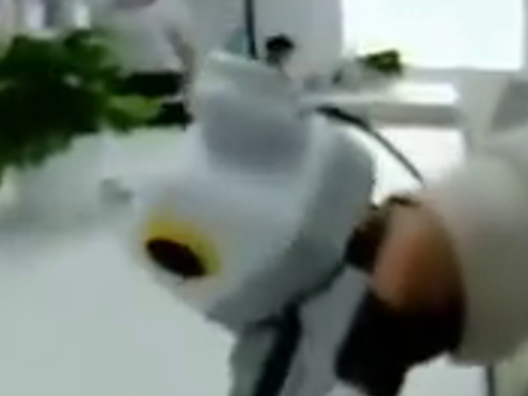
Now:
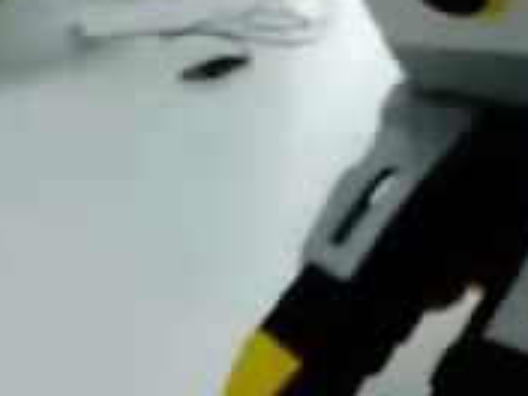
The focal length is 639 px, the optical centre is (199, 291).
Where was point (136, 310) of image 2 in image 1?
out of view
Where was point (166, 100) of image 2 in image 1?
hidden
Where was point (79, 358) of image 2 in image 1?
out of view
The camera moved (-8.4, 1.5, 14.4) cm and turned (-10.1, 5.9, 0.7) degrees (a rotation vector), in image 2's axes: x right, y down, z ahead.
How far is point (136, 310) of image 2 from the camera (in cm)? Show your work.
Match in image 1: out of view, so can't triangulate
Estimated depth ≈ 25.5 cm
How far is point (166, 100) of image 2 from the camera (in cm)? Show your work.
Match in image 1: hidden, so can't triangulate
Estimated depth ≈ 55.1 cm
